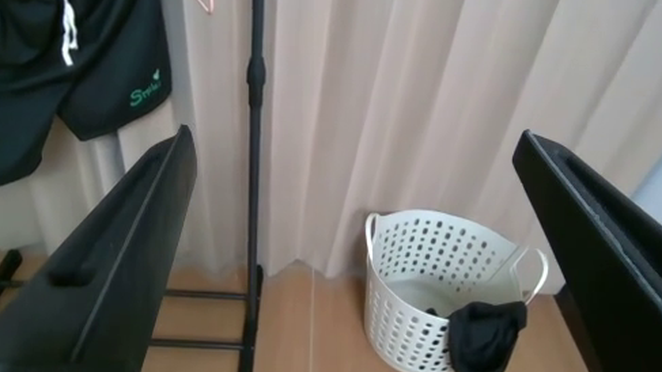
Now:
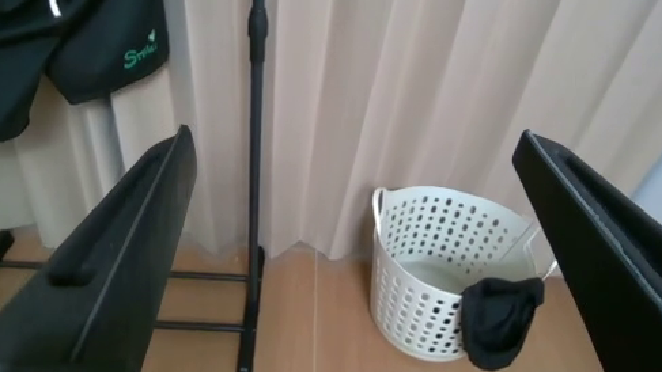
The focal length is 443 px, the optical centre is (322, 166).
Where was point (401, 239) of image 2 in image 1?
[394, 259]
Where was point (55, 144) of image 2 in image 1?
[64, 171]
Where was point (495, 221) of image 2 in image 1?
[483, 244]
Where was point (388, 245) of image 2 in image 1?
[381, 265]
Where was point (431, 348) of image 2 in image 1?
[421, 366]
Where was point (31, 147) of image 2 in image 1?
[42, 174]
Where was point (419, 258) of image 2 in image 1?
[411, 276]
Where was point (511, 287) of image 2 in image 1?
[496, 310]
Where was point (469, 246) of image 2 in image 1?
[459, 266]
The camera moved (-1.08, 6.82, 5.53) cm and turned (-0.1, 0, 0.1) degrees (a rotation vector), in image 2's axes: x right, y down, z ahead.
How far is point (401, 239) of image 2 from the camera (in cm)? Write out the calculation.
In image 1: (394, 259)
Lens distortion: small
With the camera's turn undone = (394, 259) rotated by (0.1, 0, -0.1) degrees = (394, 258)
Parallax in y = 258 - 239 = 19 px
Pixels from centre = 258 - 166 = 92 px
Depth = (focal length · move down - pixels from centre · move ahead) / parallax = (443 · 6.82 - 92 · 5.53) / 19 = (3021.26 - 508.76) / 19 = 2512.5 / 19 = 132.2 cm
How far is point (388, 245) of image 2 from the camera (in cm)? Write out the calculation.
In image 1: (381, 265)
Lens distortion: small
With the camera's turn undone = (381, 265) rotated by (0.1, 0, -0.1) degrees = (381, 264)
Parallax in y = 264 - 245 = 19 px
Pixels from centre = 264 - 166 = 98 px
Depth = (focal length · move down - pixels from centre · move ahead) / parallax = (443 · 6.82 - 98 · 5.53) / 19 = (3021.26 - 541.94) / 19 = 2479.32 / 19 = 130.5 cm
